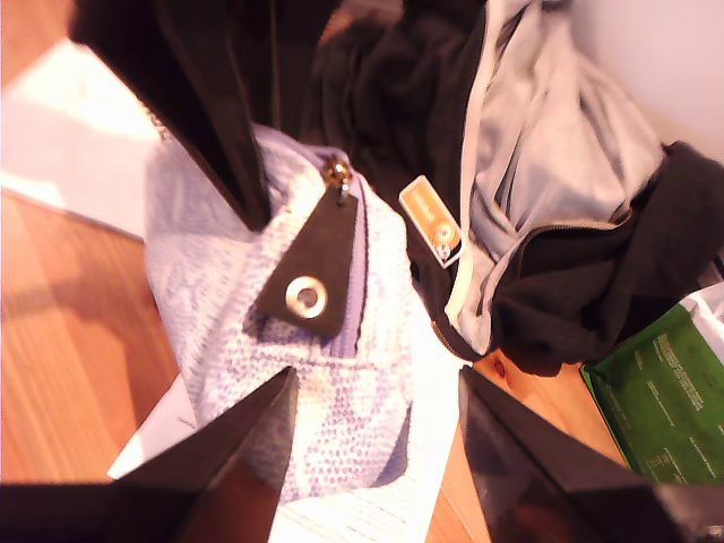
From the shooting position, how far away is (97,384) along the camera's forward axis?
0.347 metres

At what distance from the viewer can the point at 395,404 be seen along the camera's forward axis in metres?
0.136

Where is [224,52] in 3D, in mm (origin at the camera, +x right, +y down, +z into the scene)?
(-42, -65, 150)

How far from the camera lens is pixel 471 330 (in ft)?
1.535

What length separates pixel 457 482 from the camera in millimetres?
400

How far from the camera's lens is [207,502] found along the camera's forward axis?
3.06 inches

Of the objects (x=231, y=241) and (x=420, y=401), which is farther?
(x=420, y=401)

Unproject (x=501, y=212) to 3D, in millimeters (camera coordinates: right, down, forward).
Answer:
(134, -64, 522)

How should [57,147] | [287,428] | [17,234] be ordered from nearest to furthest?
[287,428] < [17,234] < [57,147]

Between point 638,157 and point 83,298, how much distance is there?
1.705ft

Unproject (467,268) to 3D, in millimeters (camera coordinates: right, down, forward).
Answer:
(99, -6, 518)

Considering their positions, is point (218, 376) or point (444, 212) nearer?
point (218, 376)

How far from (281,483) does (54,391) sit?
0.947 ft

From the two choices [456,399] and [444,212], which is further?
[444,212]

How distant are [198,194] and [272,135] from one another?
0.109ft

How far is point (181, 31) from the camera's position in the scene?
0.143 m

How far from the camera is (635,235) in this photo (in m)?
0.465

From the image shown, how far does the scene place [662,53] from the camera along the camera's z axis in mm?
600

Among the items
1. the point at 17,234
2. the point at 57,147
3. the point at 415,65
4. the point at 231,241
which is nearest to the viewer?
the point at 231,241

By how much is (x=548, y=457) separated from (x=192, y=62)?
0.134 meters

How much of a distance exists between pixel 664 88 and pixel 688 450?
1.380 feet

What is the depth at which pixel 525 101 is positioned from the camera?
0.512 m
